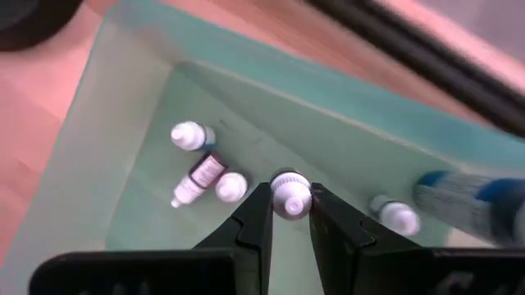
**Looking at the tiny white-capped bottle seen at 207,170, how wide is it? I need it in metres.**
0.016 m

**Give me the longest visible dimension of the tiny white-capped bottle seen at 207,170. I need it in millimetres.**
50 mm

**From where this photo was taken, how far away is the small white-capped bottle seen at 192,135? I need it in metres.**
0.165 m

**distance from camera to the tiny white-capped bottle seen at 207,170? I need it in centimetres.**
18.5 cm

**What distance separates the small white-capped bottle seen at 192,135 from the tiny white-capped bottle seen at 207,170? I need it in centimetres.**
3.1 cm

